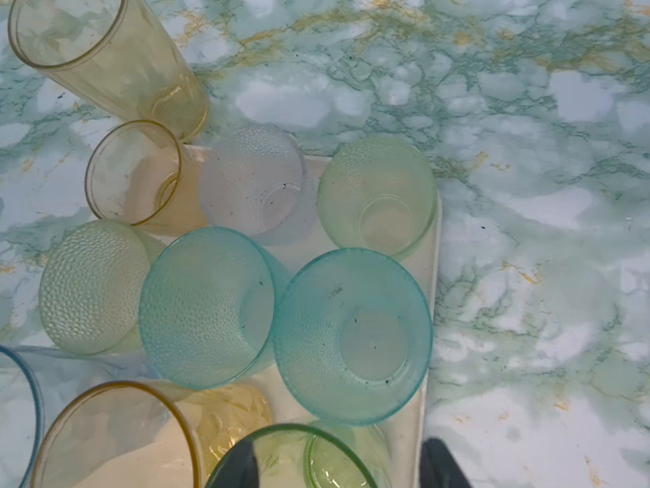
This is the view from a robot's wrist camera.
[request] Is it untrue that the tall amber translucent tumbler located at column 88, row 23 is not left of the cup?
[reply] Yes
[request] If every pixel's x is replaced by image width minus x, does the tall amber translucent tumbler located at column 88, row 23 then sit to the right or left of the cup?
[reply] Right
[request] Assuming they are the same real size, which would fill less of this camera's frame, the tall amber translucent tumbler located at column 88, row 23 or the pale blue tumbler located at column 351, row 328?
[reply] The tall amber translucent tumbler
